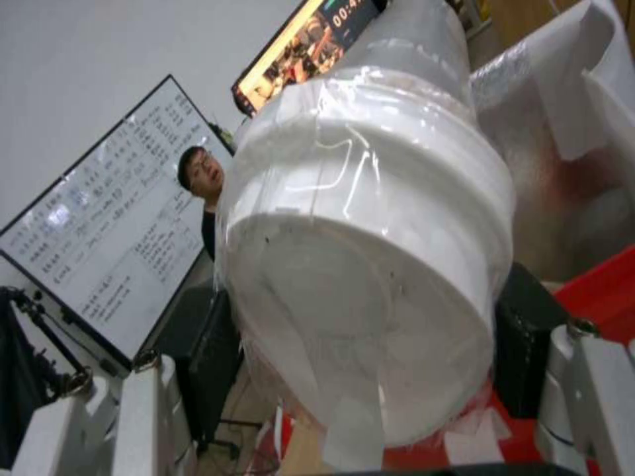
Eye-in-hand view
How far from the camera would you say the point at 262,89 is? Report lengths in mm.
1279
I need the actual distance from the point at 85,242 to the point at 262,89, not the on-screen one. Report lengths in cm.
142.0
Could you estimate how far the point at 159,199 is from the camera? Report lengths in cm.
226.7
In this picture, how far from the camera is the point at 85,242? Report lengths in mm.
1929
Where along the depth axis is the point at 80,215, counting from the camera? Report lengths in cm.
194.4
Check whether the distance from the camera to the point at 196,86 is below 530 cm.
Yes
